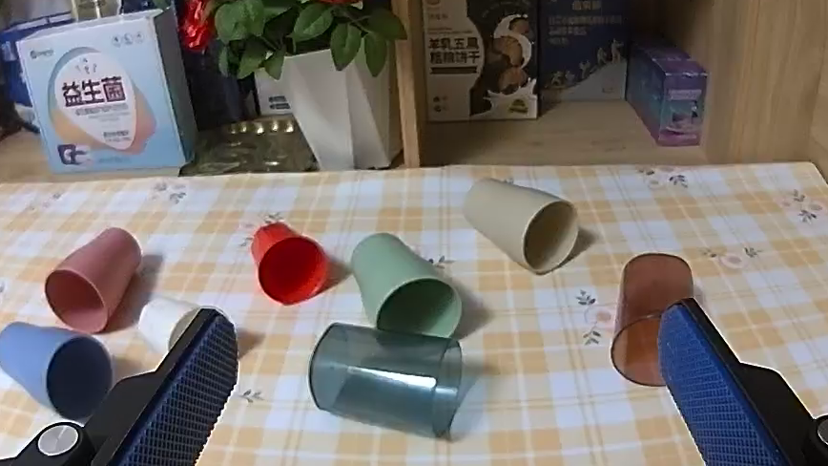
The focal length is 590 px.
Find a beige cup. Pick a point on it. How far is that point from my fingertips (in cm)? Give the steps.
Where the fingertips would meet: at (447, 325), depth ≈ 12.9 cm
Beige cup: at (528, 223), depth ≈ 50.0 cm
Forward = object depth - fingertip depth = 50.0 - 12.9 = 37.1 cm
Right of the fingertips ≈ 7.3 cm
Down from the fingertips ≈ 1.5 cm
Straight-line distance = sqrt(forward^2 + right^2 + down^2) = sqrt(37.1^2 + 7.3^2 + 1.5^2) = 37.8 cm
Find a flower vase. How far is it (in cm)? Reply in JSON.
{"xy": [343, 112], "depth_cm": 70.1}
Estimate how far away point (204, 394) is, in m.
0.095
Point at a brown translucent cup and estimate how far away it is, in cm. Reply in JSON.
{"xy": [655, 280], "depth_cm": 41.5}
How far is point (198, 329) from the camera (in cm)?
9.8
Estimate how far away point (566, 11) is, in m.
0.894
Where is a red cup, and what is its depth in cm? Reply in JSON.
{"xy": [83, 288], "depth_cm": 47.3}
